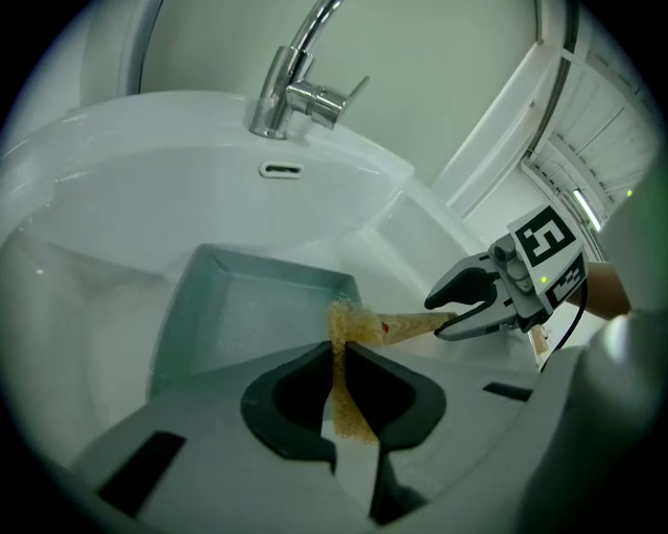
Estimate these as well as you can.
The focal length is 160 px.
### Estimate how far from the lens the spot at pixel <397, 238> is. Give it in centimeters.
35.4 centimetres

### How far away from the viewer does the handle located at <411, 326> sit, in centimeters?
18.4 centimetres

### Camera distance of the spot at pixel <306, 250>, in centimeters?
25.5 centimetres

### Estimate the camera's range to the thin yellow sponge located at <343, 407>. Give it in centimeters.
9.7 centimetres

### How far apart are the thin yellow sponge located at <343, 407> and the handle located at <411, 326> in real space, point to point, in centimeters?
13.0 centimetres

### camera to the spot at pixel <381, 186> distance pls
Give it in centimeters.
29.0 centimetres

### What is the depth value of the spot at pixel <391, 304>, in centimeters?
26.7 centimetres

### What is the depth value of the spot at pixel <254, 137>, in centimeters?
13.9 centimetres

